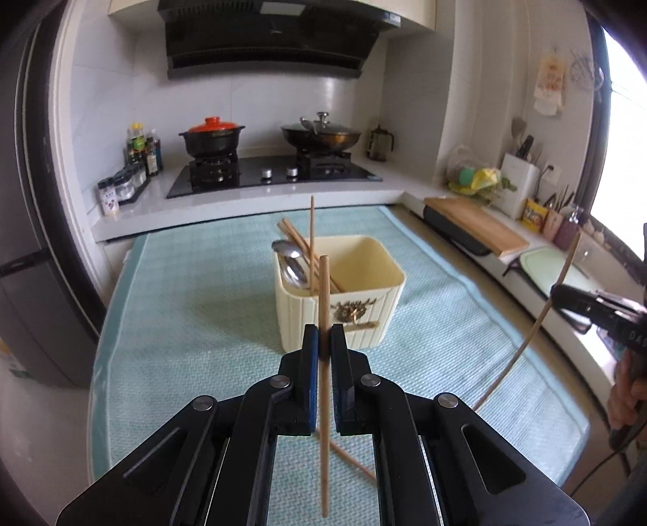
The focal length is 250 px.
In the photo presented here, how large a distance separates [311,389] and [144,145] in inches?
45.07

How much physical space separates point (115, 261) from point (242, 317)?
55.4cm

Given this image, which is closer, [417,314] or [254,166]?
[417,314]

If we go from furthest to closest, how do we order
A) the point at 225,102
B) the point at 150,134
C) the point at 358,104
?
the point at 358,104 → the point at 225,102 → the point at 150,134

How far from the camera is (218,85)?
829mm

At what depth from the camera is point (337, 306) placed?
28.8 cm

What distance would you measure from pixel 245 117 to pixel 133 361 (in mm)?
1092

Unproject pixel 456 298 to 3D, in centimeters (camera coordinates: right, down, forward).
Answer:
(28.7, 6.4, 47.4)

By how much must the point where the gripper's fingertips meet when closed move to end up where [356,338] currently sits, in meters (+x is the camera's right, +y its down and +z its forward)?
(0.050, 0.066, 0.213)

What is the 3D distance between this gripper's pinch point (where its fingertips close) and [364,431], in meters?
0.068

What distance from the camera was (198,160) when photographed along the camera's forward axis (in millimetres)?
764

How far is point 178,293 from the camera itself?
1.389 ft

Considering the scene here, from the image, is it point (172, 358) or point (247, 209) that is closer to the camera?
point (172, 358)

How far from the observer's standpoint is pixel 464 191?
2.798 feet

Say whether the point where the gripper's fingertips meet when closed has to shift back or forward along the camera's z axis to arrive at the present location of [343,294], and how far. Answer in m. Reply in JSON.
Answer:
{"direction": "forward", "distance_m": 0.150}

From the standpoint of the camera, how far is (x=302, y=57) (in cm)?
79.2

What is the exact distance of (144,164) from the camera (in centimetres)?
80.2

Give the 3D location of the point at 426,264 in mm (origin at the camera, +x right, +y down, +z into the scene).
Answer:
(253, -9, 570)

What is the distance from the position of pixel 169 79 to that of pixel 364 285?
117.8 cm

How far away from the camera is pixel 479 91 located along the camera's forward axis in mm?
721

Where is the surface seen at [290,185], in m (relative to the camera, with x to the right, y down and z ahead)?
(-0.097, -0.258, 0.749)

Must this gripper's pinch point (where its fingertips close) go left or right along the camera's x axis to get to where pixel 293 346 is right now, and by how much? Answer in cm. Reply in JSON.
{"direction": "left", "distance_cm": 3.8}

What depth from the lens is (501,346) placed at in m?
0.371

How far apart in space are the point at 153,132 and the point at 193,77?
1.008 feet

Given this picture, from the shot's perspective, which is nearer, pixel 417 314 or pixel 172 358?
pixel 172 358

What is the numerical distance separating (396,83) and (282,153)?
699mm

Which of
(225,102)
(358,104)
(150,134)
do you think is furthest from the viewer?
(358,104)
